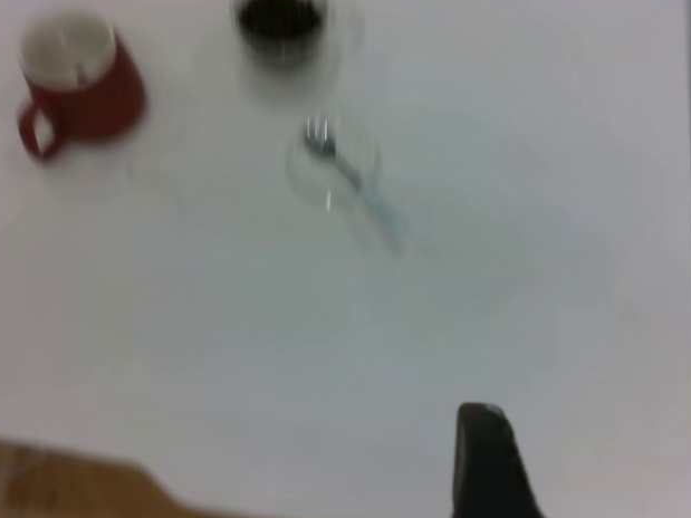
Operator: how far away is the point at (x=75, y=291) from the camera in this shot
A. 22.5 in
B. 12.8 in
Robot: A
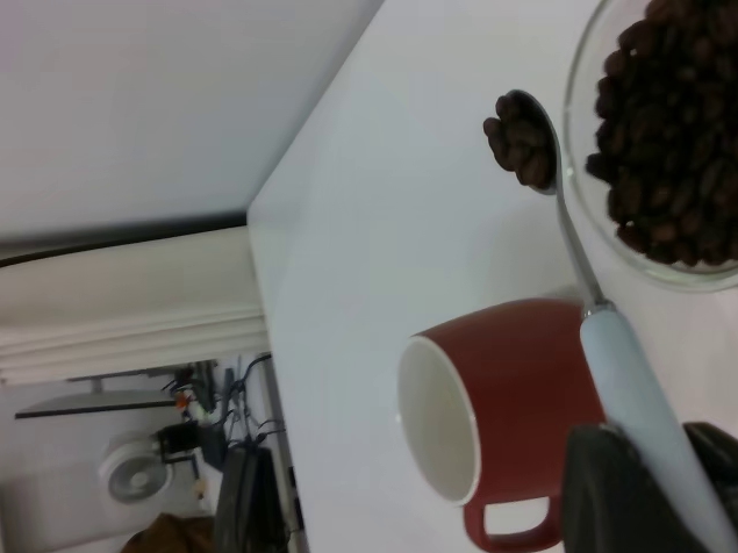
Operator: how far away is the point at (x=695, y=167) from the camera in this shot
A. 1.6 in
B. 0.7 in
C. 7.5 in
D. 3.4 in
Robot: C
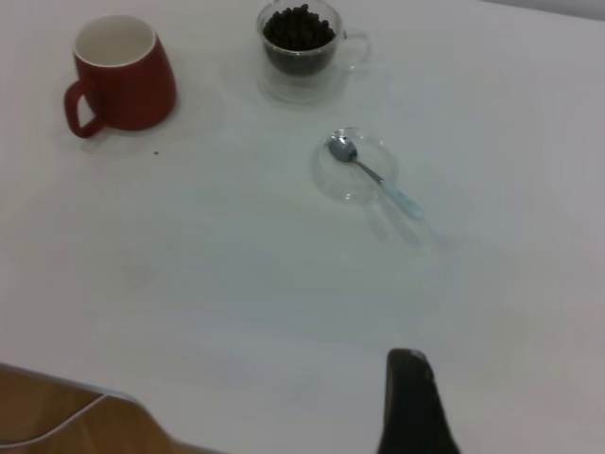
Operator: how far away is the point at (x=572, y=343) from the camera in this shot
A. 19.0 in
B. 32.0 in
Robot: A
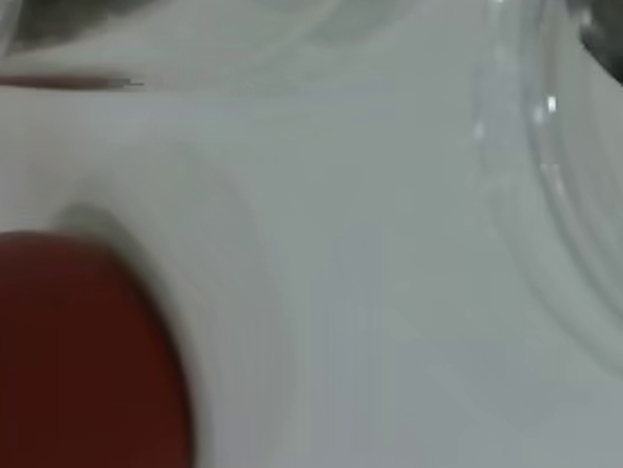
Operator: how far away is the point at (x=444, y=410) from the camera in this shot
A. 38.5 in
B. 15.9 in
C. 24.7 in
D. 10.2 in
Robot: D
